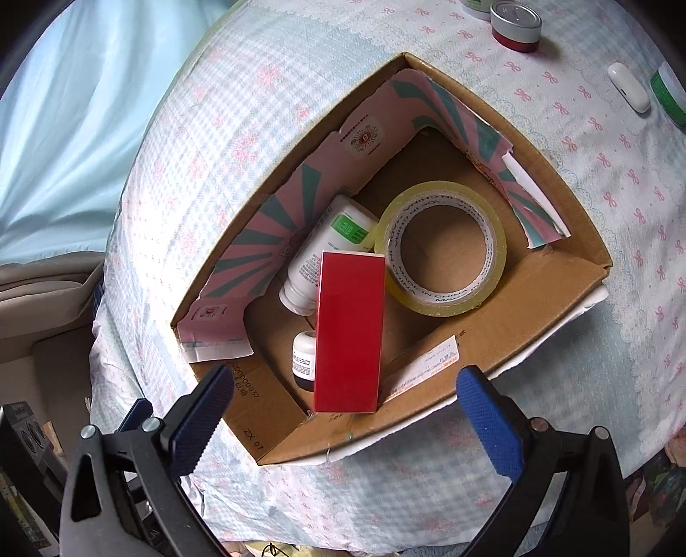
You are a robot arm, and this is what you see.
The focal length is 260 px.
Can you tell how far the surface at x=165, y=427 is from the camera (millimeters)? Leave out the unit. 65
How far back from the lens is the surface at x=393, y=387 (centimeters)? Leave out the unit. 17.6
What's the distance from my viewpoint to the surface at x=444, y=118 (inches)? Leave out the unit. 5.8
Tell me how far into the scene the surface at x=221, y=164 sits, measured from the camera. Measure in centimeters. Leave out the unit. 29.9
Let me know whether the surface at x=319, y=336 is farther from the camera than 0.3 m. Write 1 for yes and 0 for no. 0
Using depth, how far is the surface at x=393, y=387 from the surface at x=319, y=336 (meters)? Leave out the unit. 0.066
